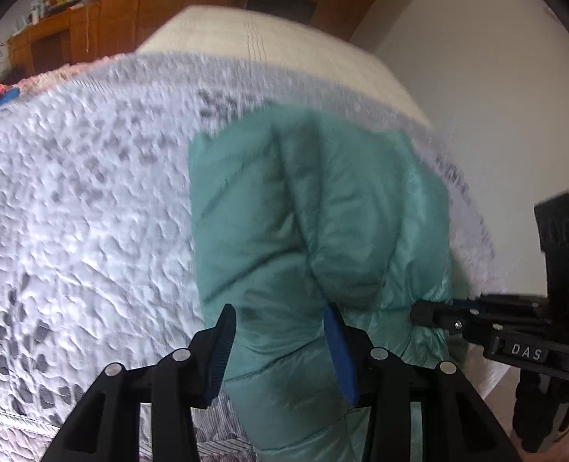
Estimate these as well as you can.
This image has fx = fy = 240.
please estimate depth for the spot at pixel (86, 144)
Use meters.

0.195 meters

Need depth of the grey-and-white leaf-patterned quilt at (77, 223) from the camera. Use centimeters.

16.1 centimeters

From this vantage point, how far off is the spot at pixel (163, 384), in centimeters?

5.7 centimeters

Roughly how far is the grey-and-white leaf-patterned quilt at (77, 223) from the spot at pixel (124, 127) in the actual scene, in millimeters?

131 millimeters

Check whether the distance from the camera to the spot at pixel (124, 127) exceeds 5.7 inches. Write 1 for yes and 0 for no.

1

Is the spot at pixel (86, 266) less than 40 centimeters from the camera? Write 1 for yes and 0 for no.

1

